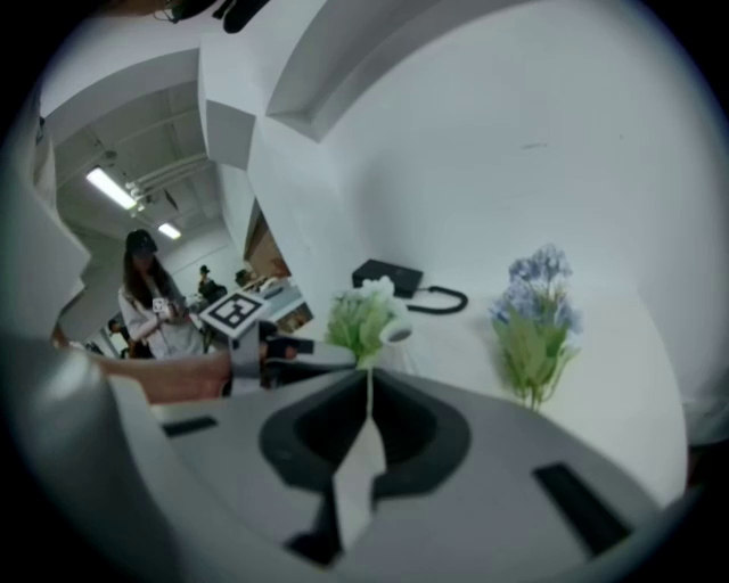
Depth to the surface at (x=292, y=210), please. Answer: Approximately 0.499 metres.
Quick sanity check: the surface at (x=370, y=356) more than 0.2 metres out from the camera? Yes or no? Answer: Yes.
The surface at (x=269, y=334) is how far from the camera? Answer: Approximately 0.174 metres.
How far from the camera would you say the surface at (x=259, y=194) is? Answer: Approximately 0.685 metres.
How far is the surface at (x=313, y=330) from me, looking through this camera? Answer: Approximately 0.481 metres.
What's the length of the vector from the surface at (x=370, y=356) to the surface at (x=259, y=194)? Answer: Approximately 0.870 metres.
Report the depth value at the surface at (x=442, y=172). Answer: Approximately 0.325 metres.
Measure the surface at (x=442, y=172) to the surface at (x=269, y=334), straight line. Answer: Approximately 0.443 metres.
